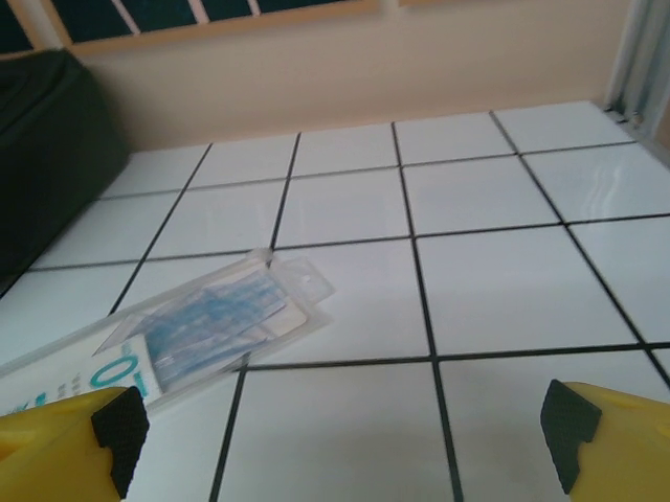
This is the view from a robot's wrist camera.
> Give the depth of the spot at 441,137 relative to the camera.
39 centimetres.
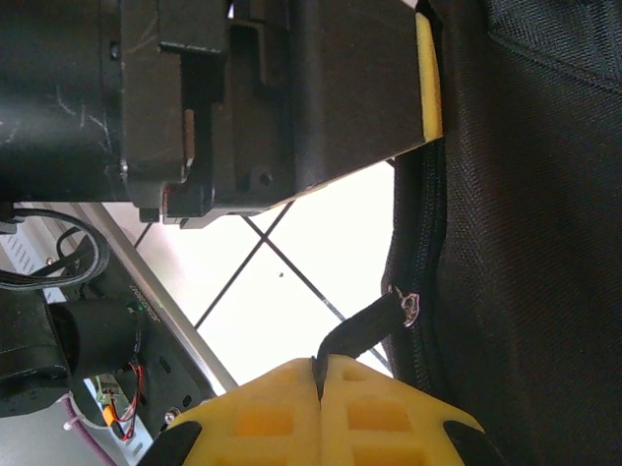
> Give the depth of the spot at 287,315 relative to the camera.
28 centimetres.
